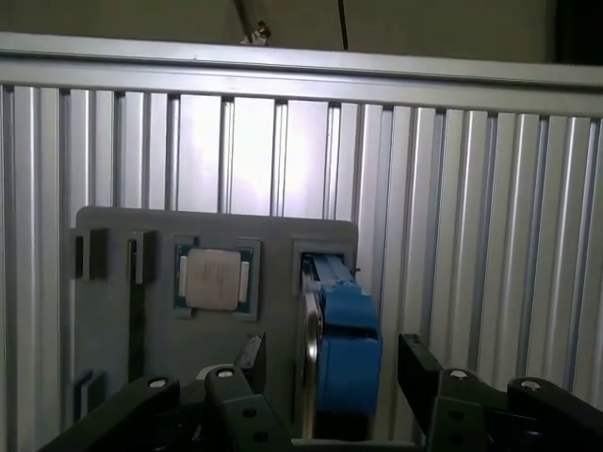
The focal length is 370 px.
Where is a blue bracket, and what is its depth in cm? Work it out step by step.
Pixel: (350, 344)
Edges: (322, 335), (379, 332)
Size in pixels = √((379 - 322)² + (335 - 332)²) = 57 px
Actual size ≈ 2.0 cm
Distance from the camera = focal length × actual size / size in pixels = 370 × 2.0 / 57 = 13.0 cm
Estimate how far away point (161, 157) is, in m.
0.272
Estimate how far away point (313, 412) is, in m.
0.128
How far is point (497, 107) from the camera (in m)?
0.277
